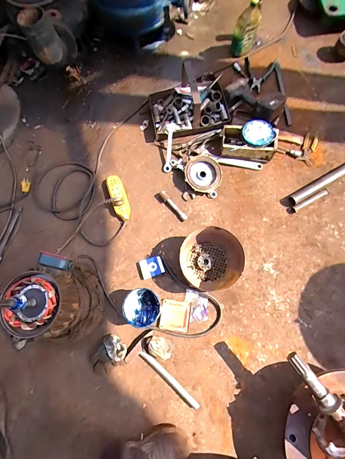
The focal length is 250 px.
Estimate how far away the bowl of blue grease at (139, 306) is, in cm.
84.8
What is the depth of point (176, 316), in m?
0.875
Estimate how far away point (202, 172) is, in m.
0.966
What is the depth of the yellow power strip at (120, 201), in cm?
98.8
